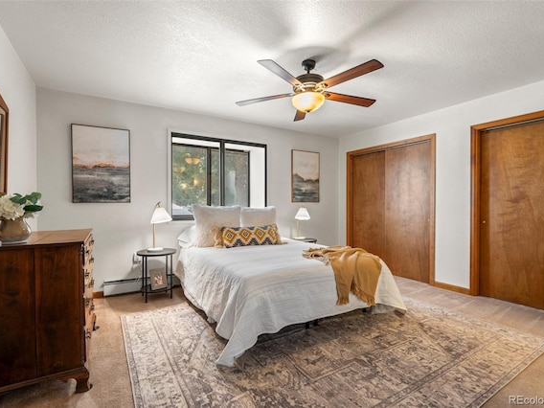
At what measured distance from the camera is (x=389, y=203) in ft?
15.1

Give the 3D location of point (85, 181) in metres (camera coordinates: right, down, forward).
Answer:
(-2.24, -0.27, 3.22)

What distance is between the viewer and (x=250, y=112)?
393 centimetres

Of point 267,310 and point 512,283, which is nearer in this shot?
point 267,310

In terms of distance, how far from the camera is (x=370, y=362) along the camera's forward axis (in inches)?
78.6

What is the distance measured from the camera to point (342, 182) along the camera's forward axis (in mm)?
5470

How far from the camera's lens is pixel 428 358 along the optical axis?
206cm

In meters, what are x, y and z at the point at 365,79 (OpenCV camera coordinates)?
(0.98, -1.32, 2.92)

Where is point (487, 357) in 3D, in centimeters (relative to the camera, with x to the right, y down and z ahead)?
(160, 115, 209)

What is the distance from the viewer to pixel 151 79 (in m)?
2.85

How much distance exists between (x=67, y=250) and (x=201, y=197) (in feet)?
8.24

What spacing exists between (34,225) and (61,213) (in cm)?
29

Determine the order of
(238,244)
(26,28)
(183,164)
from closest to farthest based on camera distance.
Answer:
(26,28)
(238,244)
(183,164)

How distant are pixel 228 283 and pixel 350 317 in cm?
137

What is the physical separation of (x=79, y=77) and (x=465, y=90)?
4288mm

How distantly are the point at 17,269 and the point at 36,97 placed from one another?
97.2 inches

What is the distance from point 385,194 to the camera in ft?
15.4

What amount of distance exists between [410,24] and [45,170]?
3845 mm

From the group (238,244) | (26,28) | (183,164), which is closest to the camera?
(26,28)

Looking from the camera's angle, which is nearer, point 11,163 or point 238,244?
point 11,163

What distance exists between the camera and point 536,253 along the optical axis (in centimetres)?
314

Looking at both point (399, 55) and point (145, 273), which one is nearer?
point (399, 55)

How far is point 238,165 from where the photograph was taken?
14.9 ft
